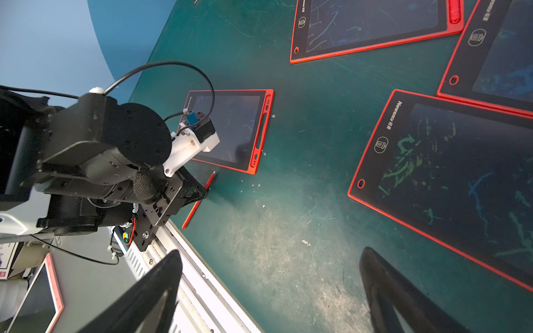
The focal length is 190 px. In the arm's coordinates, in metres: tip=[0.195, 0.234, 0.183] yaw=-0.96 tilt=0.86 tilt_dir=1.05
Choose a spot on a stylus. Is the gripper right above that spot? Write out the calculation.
Stylus: pixel (192, 213)
Where the gripper would land: (329, 237)
Error right in the picture ≈ -0.247 m
Error up in the picture ≈ 0.029 m
Picture right, in the arm's axes = (cos(yaw), sin(yaw)) = (cos(-0.96), sin(-0.96)) = (0.574, -0.819)
Picture up, in the arm's axes = (-sin(yaw), cos(yaw)) = (0.819, 0.574)
Move = error right · picture right + error up · picture up = -0.247 · (0.574, -0.819) + 0.029 · (0.819, 0.574) = (-0.118, 0.219) m
Goal = tip + move = (0.195, 0.234) + (-0.118, 0.219) = (0.077, 0.453) m
Length of the move = √((-0.118)² + 0.219²) = 0.249 m
Lined up (within 0.02 m)? 0.249 ≥ 0.02, so no
